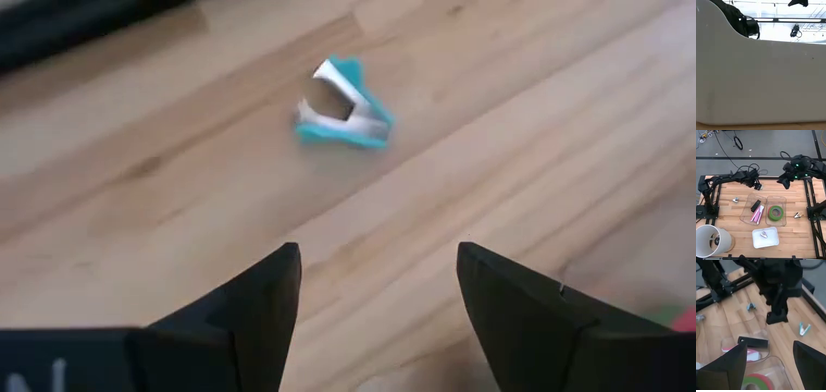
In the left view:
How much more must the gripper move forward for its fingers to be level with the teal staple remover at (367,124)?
0.104 m
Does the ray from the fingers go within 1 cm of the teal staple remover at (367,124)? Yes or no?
no
